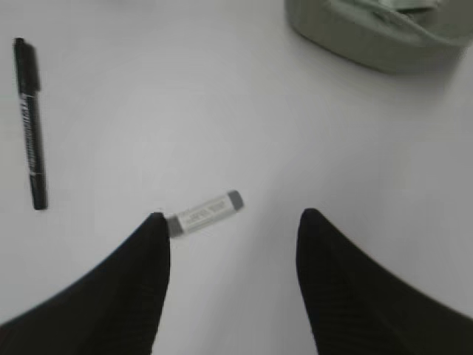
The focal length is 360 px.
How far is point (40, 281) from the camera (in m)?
0.281
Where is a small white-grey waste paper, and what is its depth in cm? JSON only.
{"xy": [189, 221], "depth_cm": 28.2}
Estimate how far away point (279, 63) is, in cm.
31.1
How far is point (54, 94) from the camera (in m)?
0.299
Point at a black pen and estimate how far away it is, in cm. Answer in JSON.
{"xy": [26, 69], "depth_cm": 29.2}
